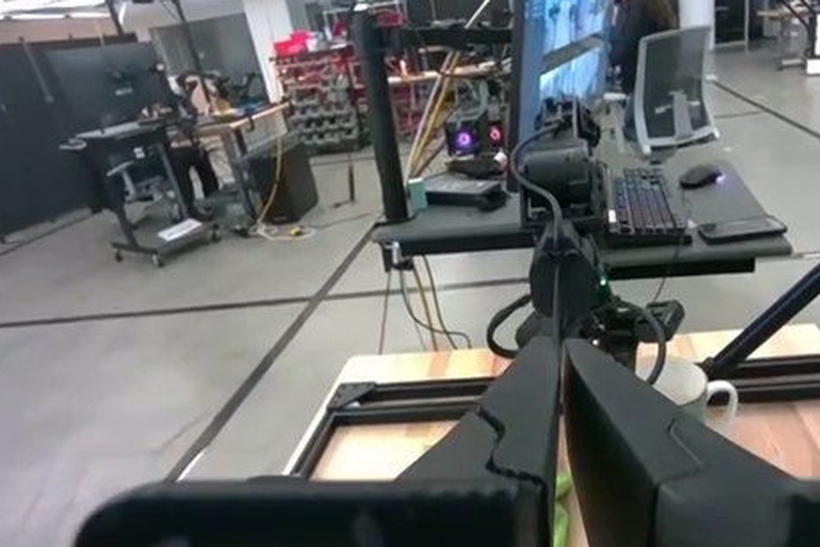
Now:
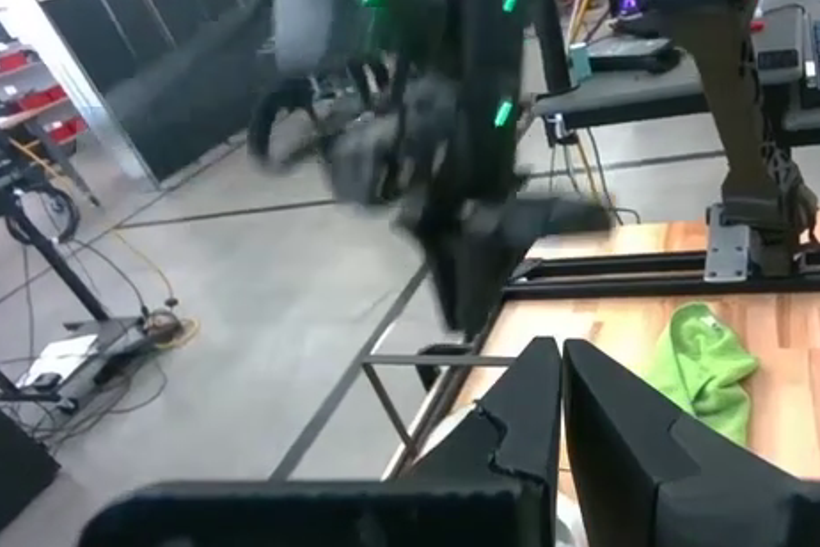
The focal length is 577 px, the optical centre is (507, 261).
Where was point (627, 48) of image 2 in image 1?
[460, 187]
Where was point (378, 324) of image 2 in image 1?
[184, 453]
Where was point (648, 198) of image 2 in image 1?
[479, 322]
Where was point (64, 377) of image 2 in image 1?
out of view
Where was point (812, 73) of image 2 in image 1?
[613, 220]
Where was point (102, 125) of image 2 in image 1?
out of view
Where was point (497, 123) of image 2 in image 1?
moved
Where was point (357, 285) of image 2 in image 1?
[159, 410]
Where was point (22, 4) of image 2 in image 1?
out of view
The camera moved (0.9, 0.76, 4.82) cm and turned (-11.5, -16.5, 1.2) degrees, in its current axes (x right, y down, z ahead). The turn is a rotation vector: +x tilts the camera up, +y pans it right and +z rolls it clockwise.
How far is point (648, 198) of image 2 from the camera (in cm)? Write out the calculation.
In image 1: (479, 322)
Lens distortion: small
Corrected for the turn = (479, 322) rotated by (11.5, 16.5, -1.2) degrees = (648, 204)
Parallax in y = 204 - 198 = 6 px, too small to triangulate
Estimated depth ≈ 258.6 cm
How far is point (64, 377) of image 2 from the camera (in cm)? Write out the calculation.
In image 1: out of view, so can't triangulate
Estimated depth ≈ 242.0 cm
